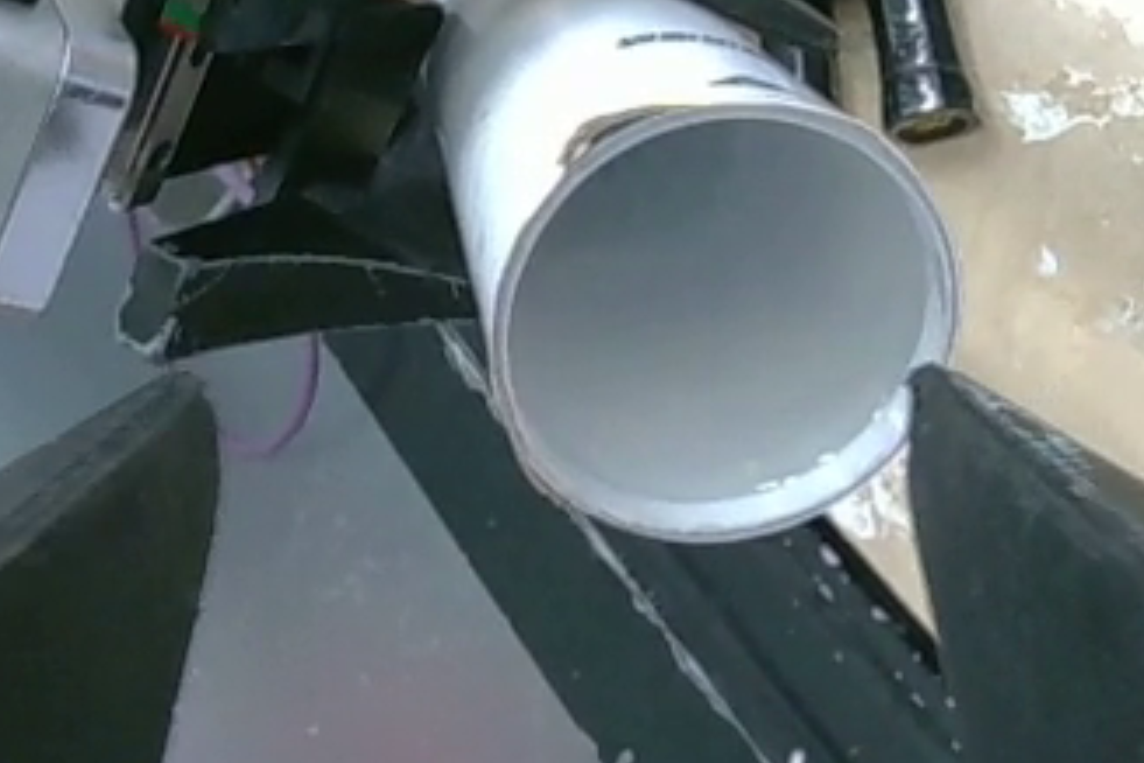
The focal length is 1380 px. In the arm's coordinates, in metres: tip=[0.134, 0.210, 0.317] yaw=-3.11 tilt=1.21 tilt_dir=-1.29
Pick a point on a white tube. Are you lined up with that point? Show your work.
White tube: pixel (708, 260)
Going straight down, the gripper lands at: (817, 446)
Error right in the picture ≈ -0.010 m
Error up in the picture ≈ 0.027 m
Picture right, in the arm's axes = (cos(yaw), sin(yaw)) = (cos(-3.11), sin(-3.11)) = (-1.000, -0.032)
Picture up, in the arm's axes = (-sin(yaw), cos(yaw)) = (0.032, -1.000)
Move = error right * picture right + error up * picture up = -0.010 * (-1.000, -0.032) + 0.027 * (0.032, -1.000) = (0.011, -0.027) m
Goal = tip + move = (0.134, 0.210) + (0.011, -0.027) = (0.145, 0.183) m
Length of the move = sqrt(0.011^2 + (-0.027)^2) = 0.029 m
Lined up (within 0.02 m)? 0.029 >= 0.02, so no
